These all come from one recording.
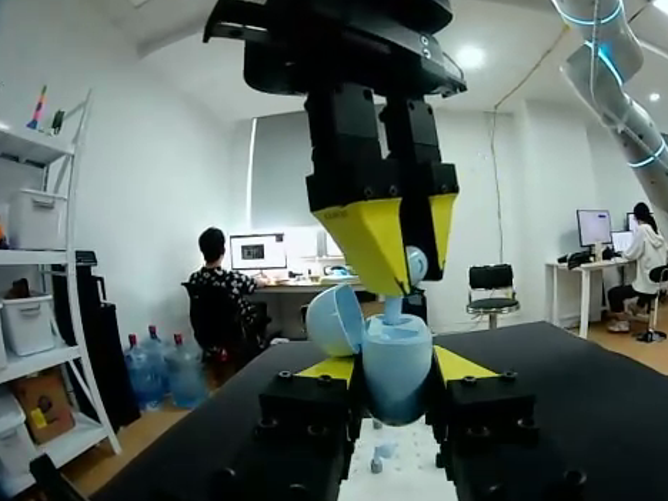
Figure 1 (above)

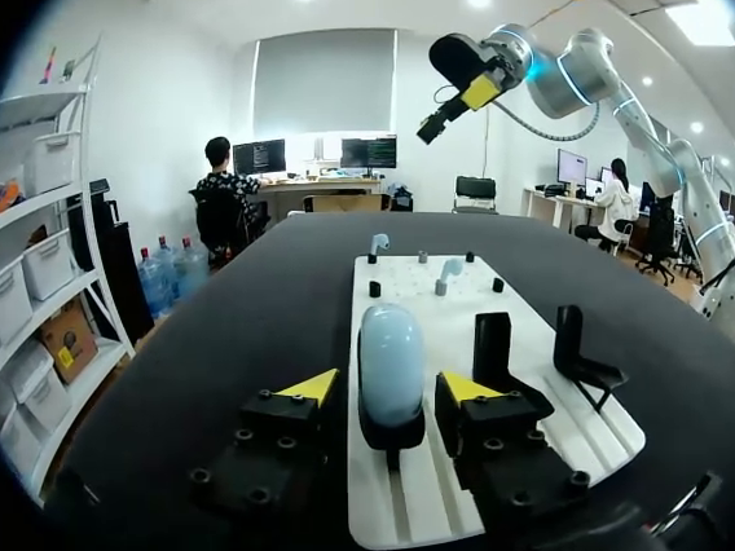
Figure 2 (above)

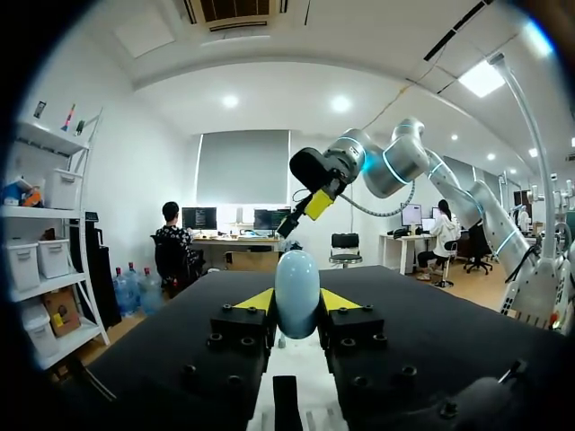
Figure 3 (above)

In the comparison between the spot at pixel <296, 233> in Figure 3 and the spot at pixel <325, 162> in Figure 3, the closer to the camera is the spot at pixel <325, 162> in Figure 3.
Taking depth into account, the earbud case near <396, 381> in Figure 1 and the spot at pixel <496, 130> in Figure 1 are 328 cm apart.
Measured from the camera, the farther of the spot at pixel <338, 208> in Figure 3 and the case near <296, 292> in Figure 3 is the spot at pixel <338, 208> in Figure 3.
